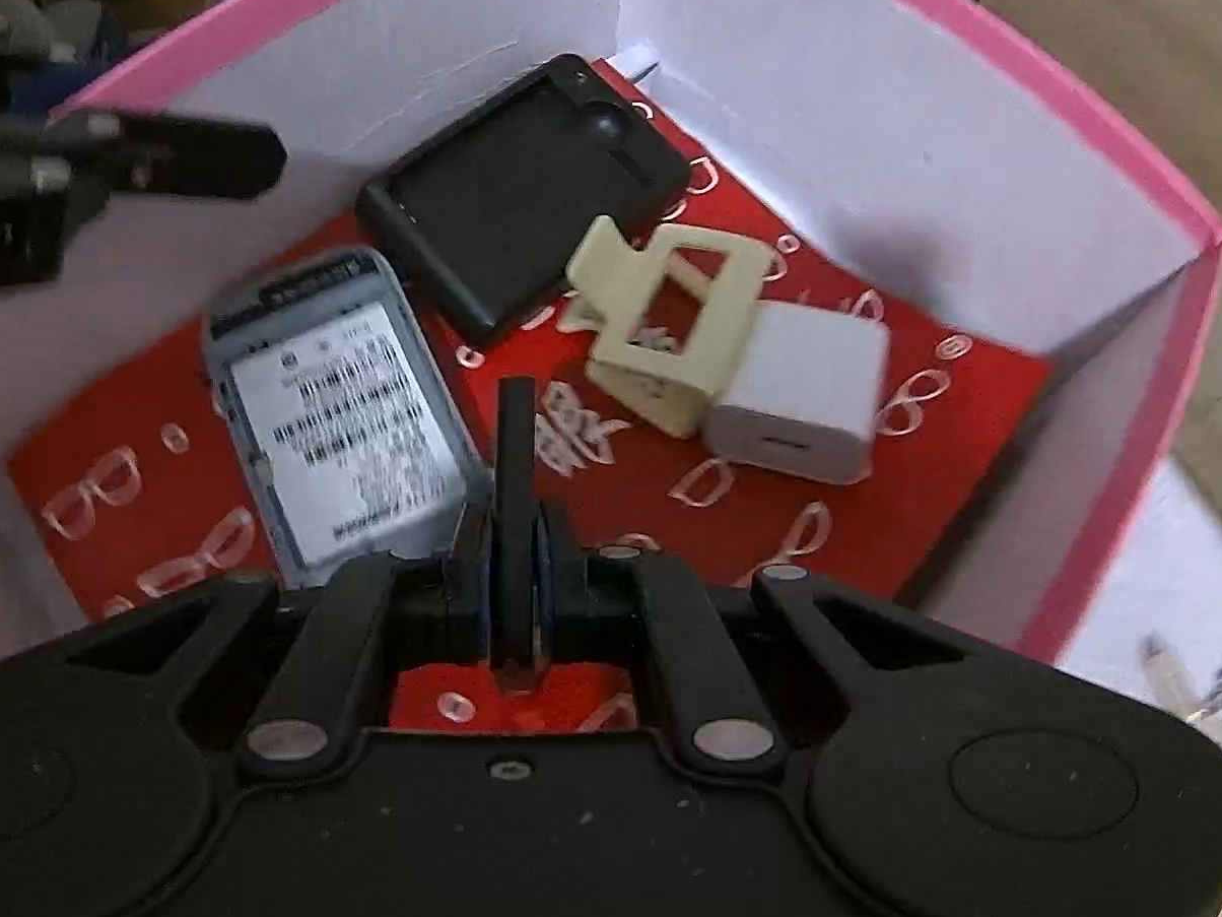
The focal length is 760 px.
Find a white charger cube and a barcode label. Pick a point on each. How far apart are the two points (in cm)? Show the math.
White charger cube: pixel (799, 394), depth ≈ 18.7 cm
Barcode label: pixel (337, 410), depth ≈ 20.2 cm
Gap in the image plane ≈ 12.2 cm
Depth gap = 20.2 - 18.7 = 1.5 cm
Total distance = √(gap in the image plane² + depth gap²) = √(12.2² + 1.5²) = 12.3 cm
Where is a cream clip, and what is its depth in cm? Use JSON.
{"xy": [662, 318], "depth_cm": 20.7}
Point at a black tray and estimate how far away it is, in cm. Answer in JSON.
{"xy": [520, 186], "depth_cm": 22.5}
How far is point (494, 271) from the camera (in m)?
0.214
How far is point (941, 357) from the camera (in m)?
0.201
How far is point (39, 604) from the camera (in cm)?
18.6
